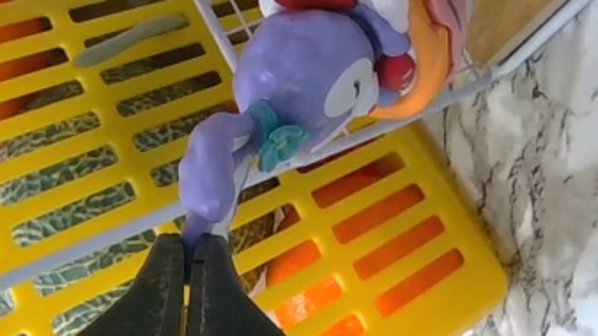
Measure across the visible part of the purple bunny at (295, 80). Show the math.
Actual size ≈ 4.9 cm
Endpoints: (178, 169), (363, 29)
Size in pixels = √((363 − 178)² + (169 − 29)²) = 232 px
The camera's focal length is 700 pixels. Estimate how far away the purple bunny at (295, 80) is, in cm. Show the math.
Depth = focal length × actual size / size in pixels = 700 × 4.9 / 232 = 14.8 cm
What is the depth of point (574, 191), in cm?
22.0
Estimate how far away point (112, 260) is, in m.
0.224
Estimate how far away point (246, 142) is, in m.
0.143
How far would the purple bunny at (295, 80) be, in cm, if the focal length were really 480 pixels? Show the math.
Depth = focal length × actual size / size in pixels = 480 × 4.9 / 232 = 10.1 cm
